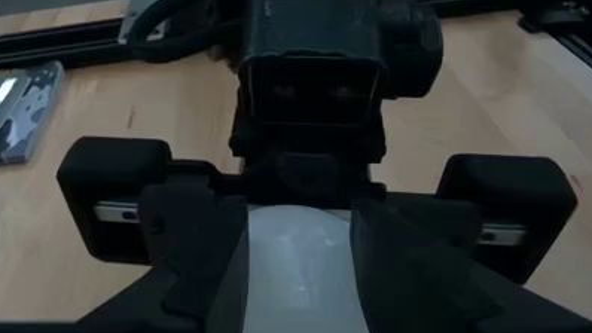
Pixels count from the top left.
Tell me the distance from the viewpoint to point (34, 6).
Answer:
2.551 metres.
What's the depth of point (118, 104) in this frame?
Answer:
0.440 metres.
Point (237, 312) is how far from the camera?
Answer:
0.086 metres.
